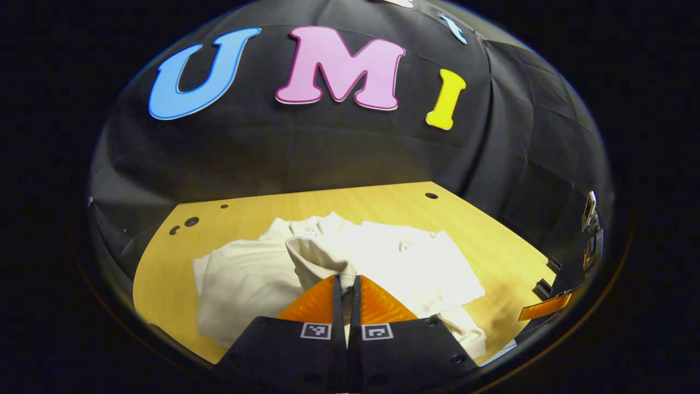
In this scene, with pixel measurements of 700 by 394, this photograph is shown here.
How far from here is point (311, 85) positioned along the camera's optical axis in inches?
13.51

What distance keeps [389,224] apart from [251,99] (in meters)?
0.50

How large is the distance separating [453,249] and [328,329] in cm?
35.2

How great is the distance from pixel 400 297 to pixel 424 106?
24.74 inches

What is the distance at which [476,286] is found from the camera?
209mm

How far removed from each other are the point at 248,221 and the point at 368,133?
1.470 ft

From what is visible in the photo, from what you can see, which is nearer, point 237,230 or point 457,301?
point 457,301

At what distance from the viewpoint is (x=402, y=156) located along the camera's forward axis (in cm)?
59.9

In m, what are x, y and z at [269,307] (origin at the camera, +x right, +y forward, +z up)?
(-0.117, 0.192, -0.177)

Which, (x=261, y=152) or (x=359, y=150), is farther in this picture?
(x=359, y=150)

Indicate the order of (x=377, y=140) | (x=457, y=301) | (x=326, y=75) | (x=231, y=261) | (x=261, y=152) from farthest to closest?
(x=377, y=140) → (x=261, y=152) → (x=326, y=75) → (x=231, y=261) → (x=457, y=301)

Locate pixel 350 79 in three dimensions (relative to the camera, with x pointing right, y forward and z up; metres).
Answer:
(0.003, 0.359, 0.366)

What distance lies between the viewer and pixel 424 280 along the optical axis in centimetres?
25.3

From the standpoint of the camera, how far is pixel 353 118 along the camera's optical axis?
0.45m

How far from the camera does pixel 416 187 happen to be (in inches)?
25.75

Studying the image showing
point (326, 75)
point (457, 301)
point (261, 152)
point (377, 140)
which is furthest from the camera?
point (377, 140)

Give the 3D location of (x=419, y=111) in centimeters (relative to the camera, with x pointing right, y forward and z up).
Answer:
(24.3, 49.4, 34.8)

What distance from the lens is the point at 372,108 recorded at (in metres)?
0.44

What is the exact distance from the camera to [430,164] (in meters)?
0.67

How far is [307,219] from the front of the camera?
1.339 ft

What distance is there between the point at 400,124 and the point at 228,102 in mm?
512

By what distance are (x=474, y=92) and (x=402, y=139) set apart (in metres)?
0.47
